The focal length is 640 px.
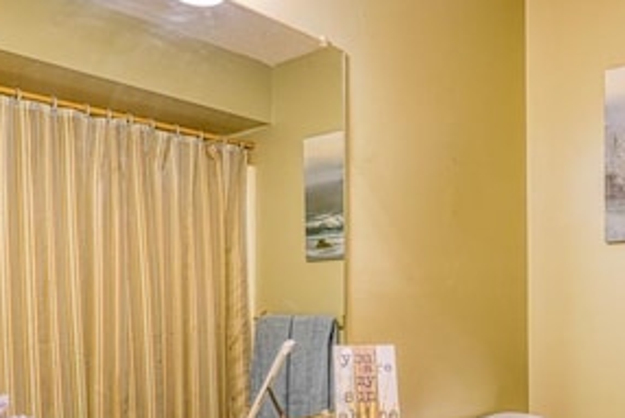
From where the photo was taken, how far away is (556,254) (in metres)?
2.15

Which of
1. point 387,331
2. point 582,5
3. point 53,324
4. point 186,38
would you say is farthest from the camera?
point 582,5

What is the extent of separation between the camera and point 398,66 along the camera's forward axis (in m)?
1.81

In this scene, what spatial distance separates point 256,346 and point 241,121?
19.3 inches

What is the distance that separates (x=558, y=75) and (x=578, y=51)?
0.10m

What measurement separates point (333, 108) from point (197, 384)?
73 cm

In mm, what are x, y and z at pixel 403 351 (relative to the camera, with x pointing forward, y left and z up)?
(1697, -252, -392)

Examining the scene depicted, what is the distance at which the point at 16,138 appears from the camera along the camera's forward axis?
1159mm

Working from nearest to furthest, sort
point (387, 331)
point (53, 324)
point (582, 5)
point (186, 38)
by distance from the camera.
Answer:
point (53, 324) < point (186, 38) < point (387, 331) < point (582, 5)

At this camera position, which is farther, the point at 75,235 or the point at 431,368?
the point at 431,368

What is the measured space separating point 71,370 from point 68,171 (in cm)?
34

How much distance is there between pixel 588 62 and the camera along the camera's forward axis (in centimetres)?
215

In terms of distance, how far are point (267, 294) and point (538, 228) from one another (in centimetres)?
121

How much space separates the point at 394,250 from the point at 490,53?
2.81 ft

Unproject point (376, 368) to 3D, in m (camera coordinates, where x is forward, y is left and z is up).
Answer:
(1.38, -0.15, -0.36)

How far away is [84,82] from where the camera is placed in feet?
4.10

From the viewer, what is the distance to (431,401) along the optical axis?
1753 mm

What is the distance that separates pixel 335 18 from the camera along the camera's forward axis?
1.64 m

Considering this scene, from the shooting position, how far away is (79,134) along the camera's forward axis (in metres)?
1.24

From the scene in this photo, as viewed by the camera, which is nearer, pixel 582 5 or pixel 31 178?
pixel 31 178

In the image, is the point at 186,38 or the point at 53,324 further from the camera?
the point at 186,38

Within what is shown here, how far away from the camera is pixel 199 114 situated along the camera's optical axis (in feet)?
4.60

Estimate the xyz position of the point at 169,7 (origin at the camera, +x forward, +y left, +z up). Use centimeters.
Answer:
(136, 26, 37)
